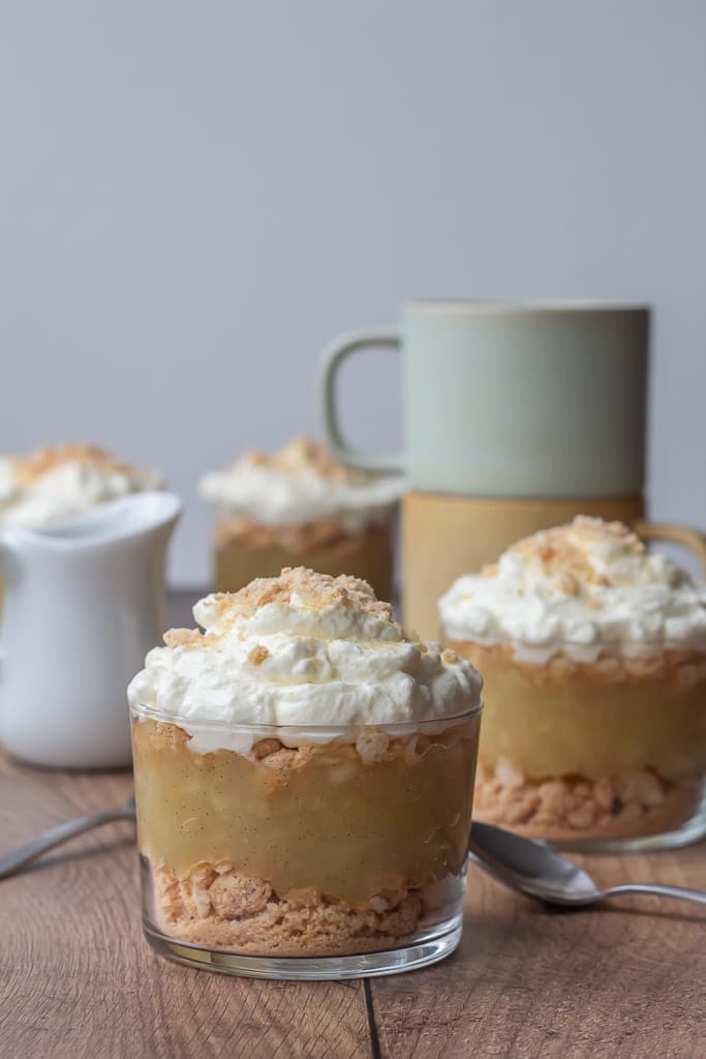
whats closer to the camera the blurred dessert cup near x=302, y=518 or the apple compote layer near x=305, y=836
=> the apple compote layer
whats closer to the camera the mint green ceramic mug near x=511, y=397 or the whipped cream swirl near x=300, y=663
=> the whipped cream swirl
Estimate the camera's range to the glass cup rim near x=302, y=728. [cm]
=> 54.9 cm
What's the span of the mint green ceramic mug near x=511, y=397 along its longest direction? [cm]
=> 11.4 cm
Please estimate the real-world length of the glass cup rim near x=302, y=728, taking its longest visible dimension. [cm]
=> 8.3 cm
